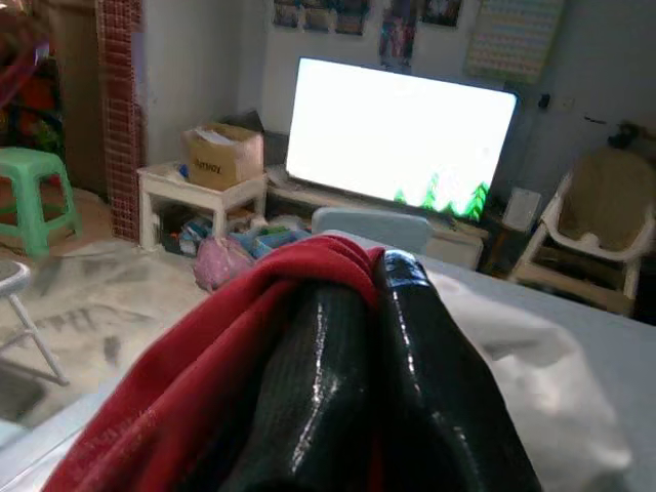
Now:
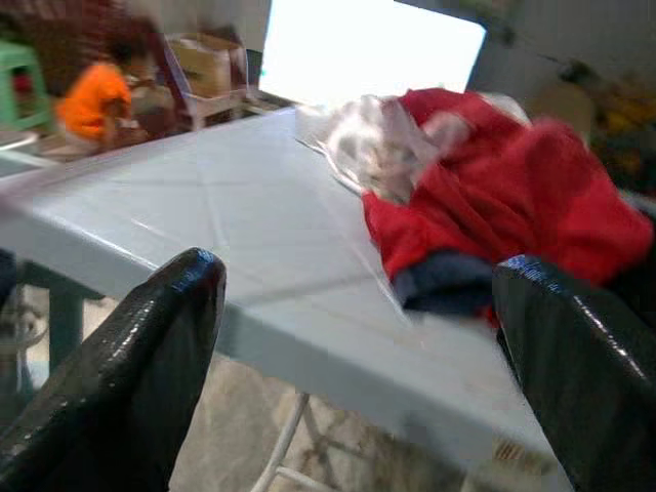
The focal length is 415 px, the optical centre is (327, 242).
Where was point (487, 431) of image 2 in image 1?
out of view
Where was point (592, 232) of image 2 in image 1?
out of view
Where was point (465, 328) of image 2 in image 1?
out of view
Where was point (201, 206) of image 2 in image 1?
out of view
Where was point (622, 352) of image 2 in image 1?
on the gripper
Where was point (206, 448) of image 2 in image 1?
out of view
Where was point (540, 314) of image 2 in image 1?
on the gripper
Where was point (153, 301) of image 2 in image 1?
on the gripper
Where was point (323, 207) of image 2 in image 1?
out of view
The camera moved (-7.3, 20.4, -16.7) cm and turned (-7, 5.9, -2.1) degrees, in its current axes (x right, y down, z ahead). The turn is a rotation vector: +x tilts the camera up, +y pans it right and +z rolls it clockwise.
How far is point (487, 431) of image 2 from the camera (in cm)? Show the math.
Match in image 1: out of view, so can't triangulate
Estimated depth ~ 22.4 cm
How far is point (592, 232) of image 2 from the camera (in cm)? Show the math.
Match in image 1: out of view, so can't triangulate
Estimated depth ~ 28.5 cm
